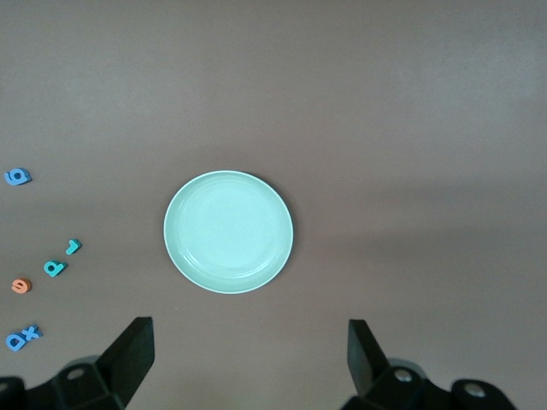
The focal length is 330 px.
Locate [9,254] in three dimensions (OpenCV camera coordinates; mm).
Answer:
(-448, 82, 552)

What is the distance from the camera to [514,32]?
1.497 ft

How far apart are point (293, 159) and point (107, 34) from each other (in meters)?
0.32

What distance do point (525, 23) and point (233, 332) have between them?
642mm

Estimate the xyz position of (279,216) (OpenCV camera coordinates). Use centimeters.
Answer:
(0.5, 1.6, 51.4)

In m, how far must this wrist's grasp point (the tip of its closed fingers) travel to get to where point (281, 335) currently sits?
0.44

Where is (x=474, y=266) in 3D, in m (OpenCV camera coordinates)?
(0.325, 0.098, 0.535)

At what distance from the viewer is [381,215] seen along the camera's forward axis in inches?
20.48

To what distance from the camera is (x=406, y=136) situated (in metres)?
0.49

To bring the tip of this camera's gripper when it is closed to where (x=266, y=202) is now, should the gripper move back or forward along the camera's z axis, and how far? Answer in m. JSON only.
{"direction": "forward", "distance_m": 0.350}

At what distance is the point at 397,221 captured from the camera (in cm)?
52.2

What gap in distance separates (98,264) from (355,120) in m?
0.48

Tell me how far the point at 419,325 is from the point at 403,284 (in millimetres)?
83

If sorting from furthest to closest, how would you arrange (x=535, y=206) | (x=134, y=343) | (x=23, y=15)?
(x=535, y=206) → (x=23, y=15) → (x=134, y=343)

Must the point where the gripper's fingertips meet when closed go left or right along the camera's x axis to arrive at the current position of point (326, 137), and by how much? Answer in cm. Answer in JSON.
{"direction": "right", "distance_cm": 8.8}

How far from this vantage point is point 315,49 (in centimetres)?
46.8

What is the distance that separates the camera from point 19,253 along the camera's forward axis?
55.1cm

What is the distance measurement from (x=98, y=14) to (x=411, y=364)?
747 mm

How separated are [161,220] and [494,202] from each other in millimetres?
525

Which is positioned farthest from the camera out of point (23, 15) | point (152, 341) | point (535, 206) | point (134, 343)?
point (535, 206)

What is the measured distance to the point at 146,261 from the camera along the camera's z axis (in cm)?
54.9

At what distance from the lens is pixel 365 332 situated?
0.431ft

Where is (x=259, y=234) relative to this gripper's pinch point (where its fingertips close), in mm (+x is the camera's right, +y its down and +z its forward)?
(-15, -15, 364)

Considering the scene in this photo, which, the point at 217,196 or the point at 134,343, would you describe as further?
the point at 217,196

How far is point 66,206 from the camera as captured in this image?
20.86 inches

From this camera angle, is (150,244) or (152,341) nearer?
(152,341)

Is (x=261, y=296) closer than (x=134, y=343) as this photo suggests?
No
